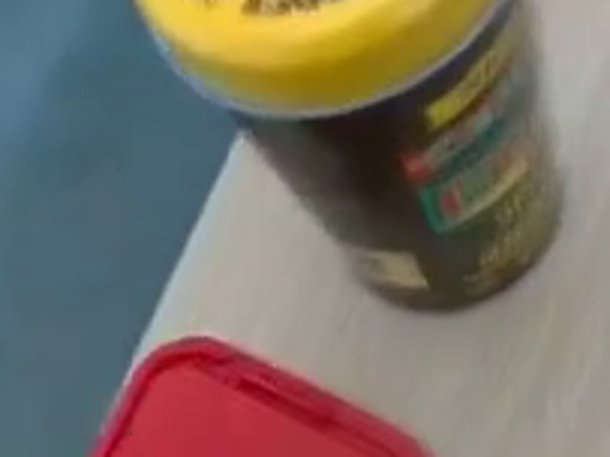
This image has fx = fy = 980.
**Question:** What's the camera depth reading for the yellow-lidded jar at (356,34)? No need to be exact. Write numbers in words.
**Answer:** eleven centimetres

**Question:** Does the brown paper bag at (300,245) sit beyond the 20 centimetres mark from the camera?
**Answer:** no brown paper bag visible

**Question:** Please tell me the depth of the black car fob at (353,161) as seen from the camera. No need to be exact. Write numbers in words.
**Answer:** black car fob not found

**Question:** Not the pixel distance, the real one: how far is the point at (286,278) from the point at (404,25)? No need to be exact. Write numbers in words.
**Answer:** eleven centimetres

